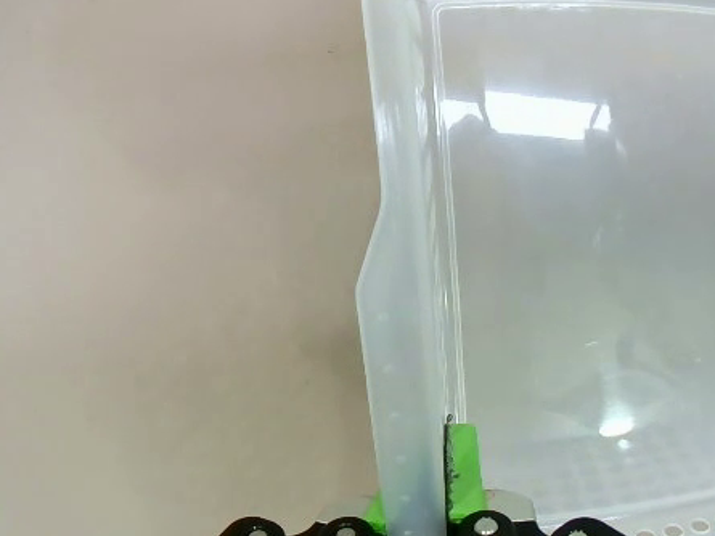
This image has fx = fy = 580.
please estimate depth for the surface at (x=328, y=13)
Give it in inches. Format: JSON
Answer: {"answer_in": 7}
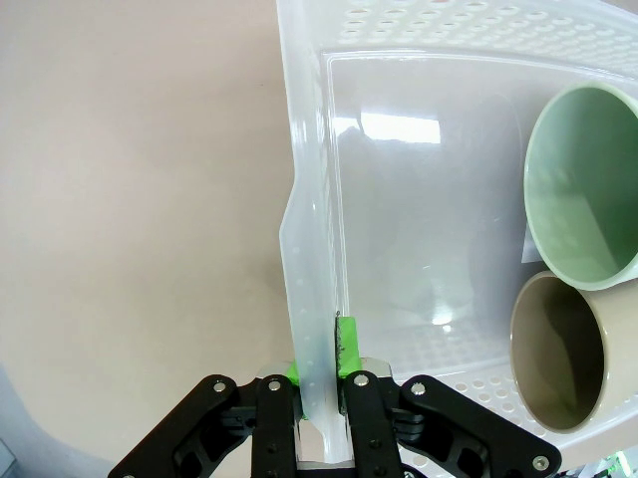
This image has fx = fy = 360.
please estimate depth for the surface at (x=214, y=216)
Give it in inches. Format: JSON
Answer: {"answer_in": 8}
